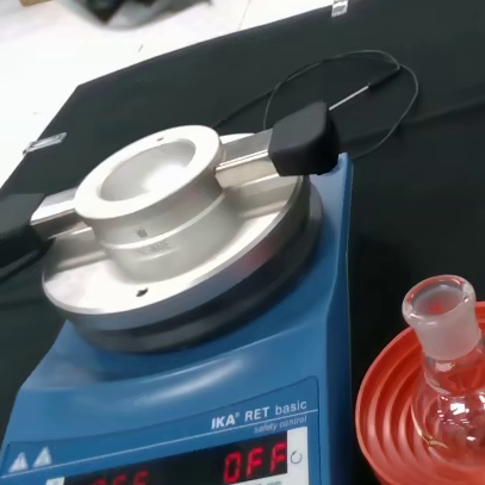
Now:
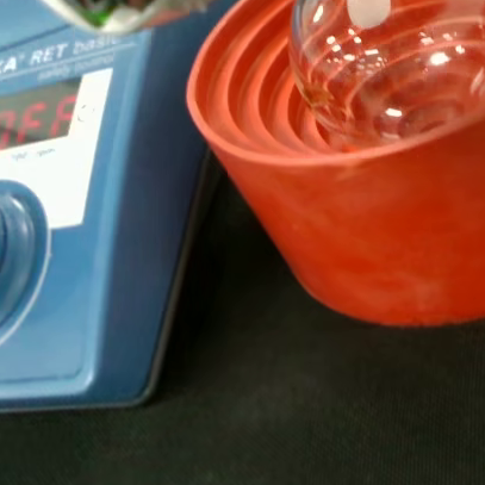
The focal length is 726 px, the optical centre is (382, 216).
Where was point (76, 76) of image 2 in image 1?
[282, 431]
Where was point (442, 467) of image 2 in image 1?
out of view
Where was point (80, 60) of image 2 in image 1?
[282, 419]
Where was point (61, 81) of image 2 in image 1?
[272, 434]
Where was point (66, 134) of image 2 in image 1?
[285, 472]
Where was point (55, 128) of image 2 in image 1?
[273, 466]
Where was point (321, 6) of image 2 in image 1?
[433, 393]
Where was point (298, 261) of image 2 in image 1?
out of view
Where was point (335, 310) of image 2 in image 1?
out of view
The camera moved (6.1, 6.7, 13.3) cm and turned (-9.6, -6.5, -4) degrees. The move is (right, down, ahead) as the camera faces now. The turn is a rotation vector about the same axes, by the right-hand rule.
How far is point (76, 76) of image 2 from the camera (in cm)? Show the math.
In image 1: (282, 431)
Lens distortion: small
Without the rotation = (282, 431) rotated by (9.6, 6.5, 4) degrees = (357, 298)
Parallax in x = 357 − 76 = 281 px
Pixels from centre = 357 − 382 = -25 px
Depth = (focal length × move right − pixels from centre × move ahead) / parallax = (726 × 6.1 − (-25) × 13.3) / 281 = (4428.6 − (-332.5)) / 281 = 4761.1 / 281 = 16.9 cm
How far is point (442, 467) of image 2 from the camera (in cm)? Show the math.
In image 1: out of view, so can't triangulate
Estimated depth ≈ 12.8 cm
